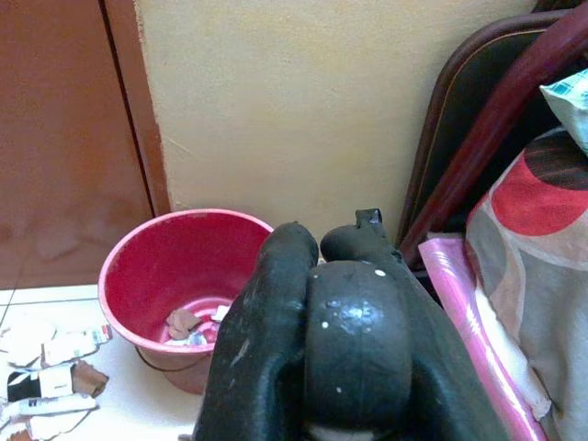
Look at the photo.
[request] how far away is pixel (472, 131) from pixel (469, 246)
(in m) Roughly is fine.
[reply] Just about 0.18m.
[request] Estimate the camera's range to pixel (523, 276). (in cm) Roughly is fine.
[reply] Close to 48cm.
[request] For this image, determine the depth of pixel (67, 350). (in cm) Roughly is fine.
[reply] It's about 75cm away.
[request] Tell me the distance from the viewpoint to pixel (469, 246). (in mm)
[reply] It's roughly 588mm from the lens.
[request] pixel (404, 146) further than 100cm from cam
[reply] no
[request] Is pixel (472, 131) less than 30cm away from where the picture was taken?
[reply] no
